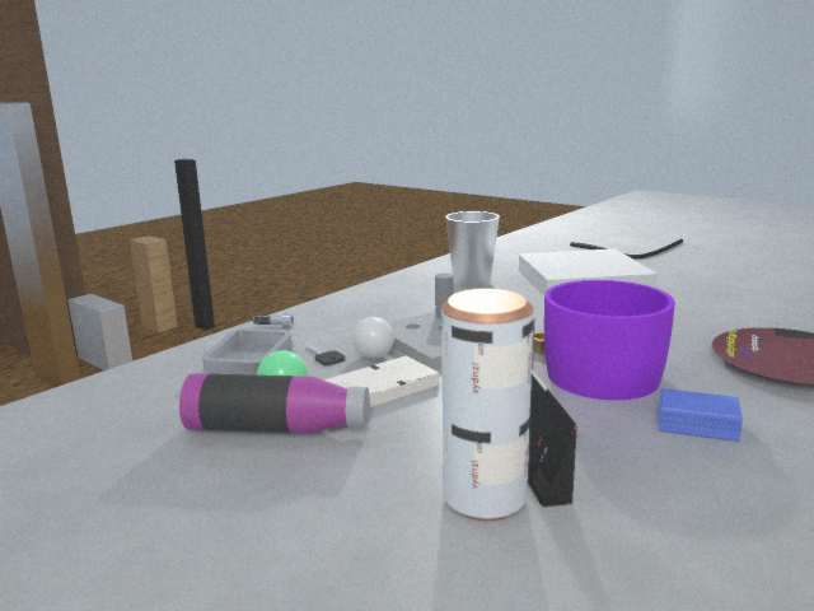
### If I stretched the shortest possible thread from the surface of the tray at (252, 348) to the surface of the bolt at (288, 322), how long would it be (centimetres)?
5.1 centimetres

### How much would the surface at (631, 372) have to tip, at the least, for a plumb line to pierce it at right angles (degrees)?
84 degrees

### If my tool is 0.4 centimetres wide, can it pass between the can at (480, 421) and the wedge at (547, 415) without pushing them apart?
Yes

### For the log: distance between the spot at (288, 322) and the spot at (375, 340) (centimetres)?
14.2 centimetres

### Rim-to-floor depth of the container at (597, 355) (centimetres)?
6.8 centimetres

